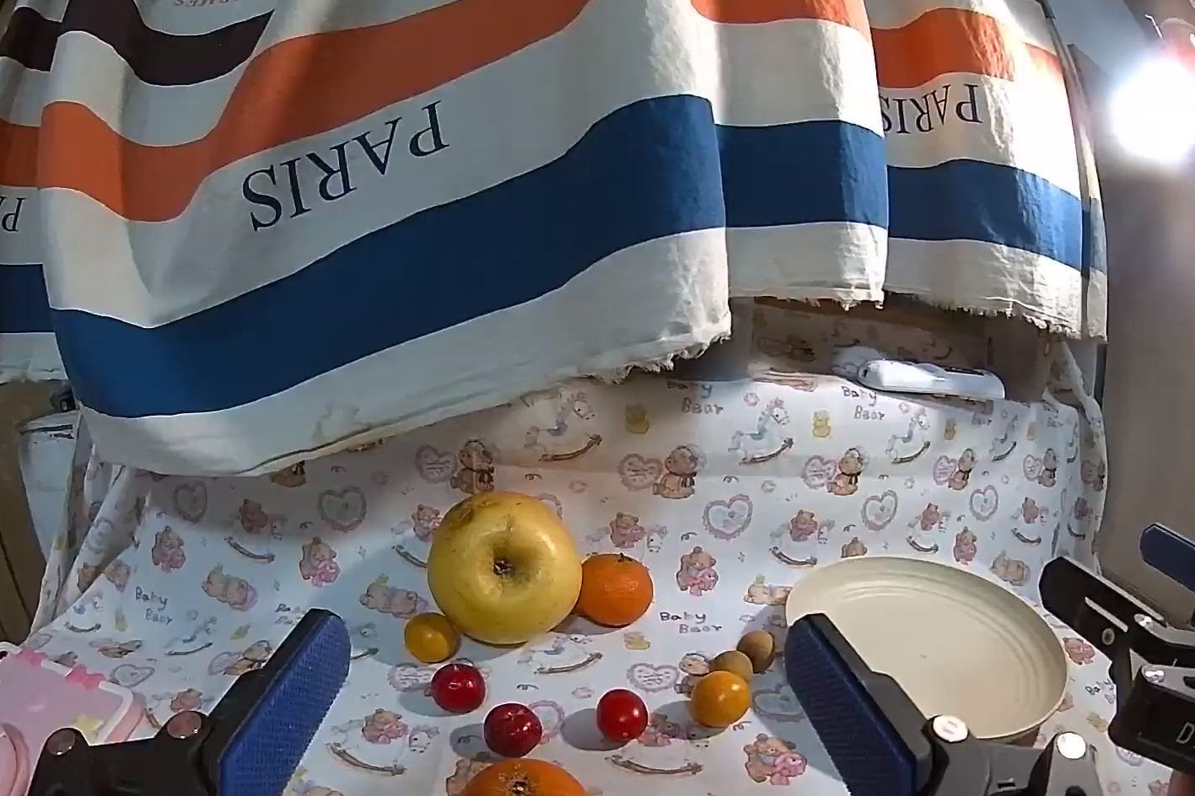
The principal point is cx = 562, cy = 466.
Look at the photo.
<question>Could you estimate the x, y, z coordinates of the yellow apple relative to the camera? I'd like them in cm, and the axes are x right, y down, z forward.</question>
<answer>(-3.1, 4.7, 26.6)</answer>
